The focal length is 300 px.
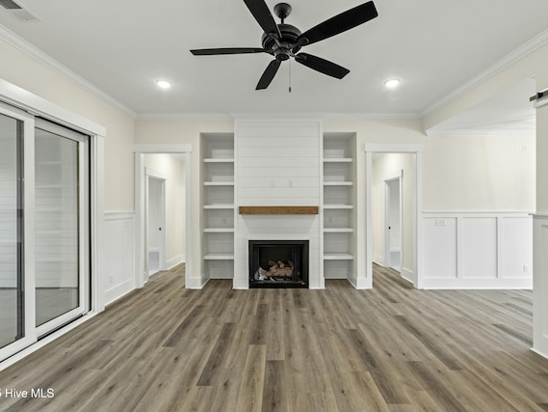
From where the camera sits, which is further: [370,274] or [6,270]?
[370,274]

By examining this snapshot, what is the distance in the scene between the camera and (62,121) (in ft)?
9.94

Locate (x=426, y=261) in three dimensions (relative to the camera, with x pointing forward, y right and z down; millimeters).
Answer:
(4569, 2351, 863)

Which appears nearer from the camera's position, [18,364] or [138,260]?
[18,364]

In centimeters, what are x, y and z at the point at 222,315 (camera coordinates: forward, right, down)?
(344, -59, 127)

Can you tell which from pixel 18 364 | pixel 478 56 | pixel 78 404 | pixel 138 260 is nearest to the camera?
pixel 78 404

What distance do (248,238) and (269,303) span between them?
114 cm

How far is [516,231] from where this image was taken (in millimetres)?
4501

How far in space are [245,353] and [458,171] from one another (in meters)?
4.13

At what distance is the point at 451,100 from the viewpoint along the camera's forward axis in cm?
391

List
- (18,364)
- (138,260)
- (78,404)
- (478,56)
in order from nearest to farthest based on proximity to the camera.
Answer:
(78,404), (18,364), (478,56), (138,260)

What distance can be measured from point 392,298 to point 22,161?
4454mm

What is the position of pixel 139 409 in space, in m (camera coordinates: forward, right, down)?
(1.83, -0.83, 1.26)

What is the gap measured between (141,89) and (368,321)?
384cm

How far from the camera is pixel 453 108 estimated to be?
12.7ft

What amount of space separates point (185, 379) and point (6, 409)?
3.50 ft

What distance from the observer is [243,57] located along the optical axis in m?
2.86

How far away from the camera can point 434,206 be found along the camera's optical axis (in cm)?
458

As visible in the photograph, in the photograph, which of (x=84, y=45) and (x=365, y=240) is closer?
(x=84, y=45)

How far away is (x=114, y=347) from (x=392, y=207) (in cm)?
857

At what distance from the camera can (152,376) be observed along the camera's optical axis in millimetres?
2195

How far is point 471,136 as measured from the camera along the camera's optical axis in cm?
456

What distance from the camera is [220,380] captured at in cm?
214
